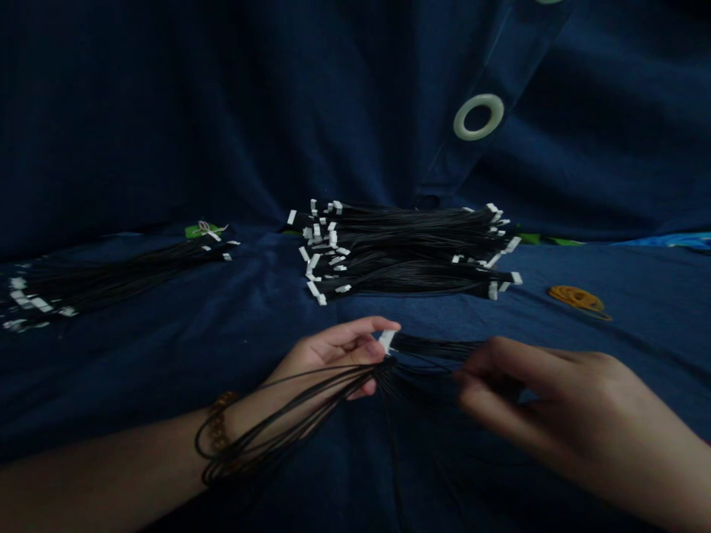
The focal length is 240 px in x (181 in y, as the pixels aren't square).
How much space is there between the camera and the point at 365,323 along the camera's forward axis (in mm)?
186

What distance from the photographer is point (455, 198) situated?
484mm

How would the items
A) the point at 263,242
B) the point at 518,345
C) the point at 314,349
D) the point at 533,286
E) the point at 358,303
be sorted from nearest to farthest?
1. the point at 518,345
2. the point at 314,349
3. the point at 358,303
4. the point at 533,286
5. the point at 263,242

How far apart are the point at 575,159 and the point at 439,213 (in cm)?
29.2

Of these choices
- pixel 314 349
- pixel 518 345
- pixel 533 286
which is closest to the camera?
pixel 518 345

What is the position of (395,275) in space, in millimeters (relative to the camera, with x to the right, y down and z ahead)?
(60, 20, 363)

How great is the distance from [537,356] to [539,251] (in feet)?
1.677

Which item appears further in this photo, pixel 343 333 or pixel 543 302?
pixel 543 302

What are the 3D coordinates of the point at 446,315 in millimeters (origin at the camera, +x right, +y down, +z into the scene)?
(121, 88, 322)

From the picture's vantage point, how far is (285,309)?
0.311 metres

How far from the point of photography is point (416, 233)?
36.9 cm

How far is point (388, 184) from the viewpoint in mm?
444

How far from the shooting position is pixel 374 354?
0.551 feet

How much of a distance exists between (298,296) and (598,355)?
29.5 cm

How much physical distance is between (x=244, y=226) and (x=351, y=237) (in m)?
0.284

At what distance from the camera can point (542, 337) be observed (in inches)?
11.60

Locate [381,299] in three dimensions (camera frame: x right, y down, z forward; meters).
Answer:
(0.036, 0.065, 0.342)

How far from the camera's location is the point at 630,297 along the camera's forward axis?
1.213ft

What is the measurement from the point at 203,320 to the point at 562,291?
0.520 meters

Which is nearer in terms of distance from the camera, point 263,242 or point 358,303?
point 358,303

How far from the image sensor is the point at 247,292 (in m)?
0.333

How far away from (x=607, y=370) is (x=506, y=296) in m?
0.285

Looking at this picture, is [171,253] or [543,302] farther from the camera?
[171,253]
